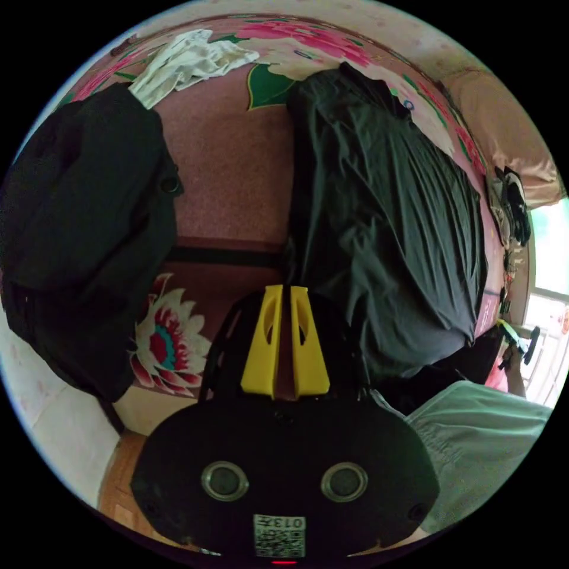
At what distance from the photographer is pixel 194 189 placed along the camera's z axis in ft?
0.50

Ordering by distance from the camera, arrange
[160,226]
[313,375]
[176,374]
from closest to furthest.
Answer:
1. [313,375]
2. [160,226]
3. [176,374]

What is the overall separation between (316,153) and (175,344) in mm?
287

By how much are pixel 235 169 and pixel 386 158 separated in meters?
0.23

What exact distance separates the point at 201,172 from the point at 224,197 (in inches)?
1.79

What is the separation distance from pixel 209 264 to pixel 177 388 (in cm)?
18.6

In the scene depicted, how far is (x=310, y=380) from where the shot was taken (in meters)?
0.06

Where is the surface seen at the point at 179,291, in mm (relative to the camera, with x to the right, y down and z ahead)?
(-119, 2, 165)

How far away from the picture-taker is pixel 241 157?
6.17 inches

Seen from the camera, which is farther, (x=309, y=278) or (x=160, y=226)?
(x=309, y=278)

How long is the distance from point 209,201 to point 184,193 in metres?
0.03

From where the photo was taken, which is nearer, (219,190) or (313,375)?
(313,375)

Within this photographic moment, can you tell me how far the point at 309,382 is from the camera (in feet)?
0.21

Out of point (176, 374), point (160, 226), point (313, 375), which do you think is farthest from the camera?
point (176, 374)

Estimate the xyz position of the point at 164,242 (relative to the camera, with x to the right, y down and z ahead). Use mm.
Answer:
(-121, -47, 136)

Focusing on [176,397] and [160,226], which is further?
[176,397]

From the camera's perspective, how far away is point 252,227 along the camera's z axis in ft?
0.56

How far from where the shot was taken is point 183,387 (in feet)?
0.61

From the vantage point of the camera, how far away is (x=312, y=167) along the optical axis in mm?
164

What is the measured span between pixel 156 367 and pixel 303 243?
0.25m

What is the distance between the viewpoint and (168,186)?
124mm

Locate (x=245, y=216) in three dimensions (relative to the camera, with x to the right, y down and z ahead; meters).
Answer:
(-0.045, -0.080, 0.168)

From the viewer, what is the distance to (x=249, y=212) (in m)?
0.17
